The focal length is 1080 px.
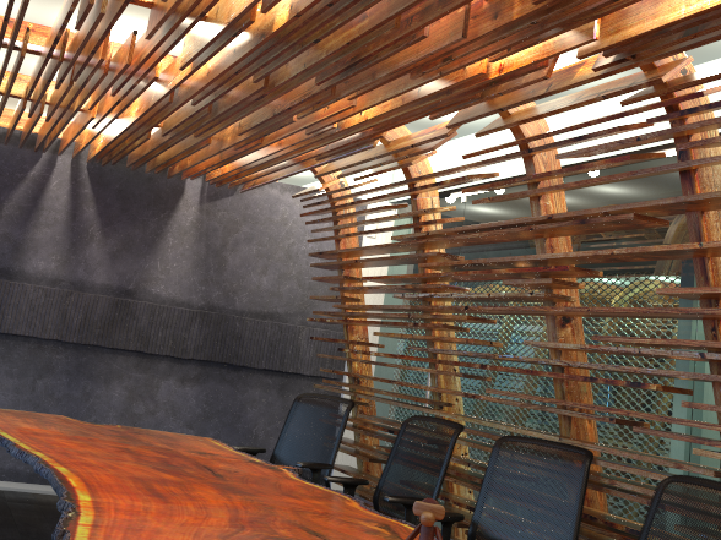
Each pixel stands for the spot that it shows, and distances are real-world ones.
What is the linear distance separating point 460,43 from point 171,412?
6.40 m

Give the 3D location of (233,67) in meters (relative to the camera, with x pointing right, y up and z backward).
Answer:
(-0.71, 1.12, -5.92)

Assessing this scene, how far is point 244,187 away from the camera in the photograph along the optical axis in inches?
411

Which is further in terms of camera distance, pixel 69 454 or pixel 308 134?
pixel 308 134

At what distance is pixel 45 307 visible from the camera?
9.93 meters

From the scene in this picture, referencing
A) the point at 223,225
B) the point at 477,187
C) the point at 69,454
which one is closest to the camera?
the point at 69,454

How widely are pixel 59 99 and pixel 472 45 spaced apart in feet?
11.6

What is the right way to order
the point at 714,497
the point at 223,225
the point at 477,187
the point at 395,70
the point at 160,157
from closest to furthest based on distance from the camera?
the point at 714,497
the point at 395,70
the point at 477,187
the point at 160,157
the point at 223,225

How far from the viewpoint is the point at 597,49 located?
459cm

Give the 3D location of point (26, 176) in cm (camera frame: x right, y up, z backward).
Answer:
(-306, 85, -989)

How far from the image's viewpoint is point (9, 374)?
32.3 feet

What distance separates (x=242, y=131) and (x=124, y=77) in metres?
1.26

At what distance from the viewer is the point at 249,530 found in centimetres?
429

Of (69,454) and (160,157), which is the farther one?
(160,157)

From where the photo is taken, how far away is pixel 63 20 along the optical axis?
532 centimetres

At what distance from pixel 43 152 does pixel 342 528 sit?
246 inches

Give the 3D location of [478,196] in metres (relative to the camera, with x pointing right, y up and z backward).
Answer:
(1.03, 0.64, -9.41)

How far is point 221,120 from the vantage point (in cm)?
725

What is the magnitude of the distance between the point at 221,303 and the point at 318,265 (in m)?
1.64

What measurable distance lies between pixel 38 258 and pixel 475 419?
486cm

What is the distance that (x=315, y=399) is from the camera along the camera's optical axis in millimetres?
7897

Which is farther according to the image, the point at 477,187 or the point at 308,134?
the point at 308,134

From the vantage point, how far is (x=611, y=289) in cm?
738
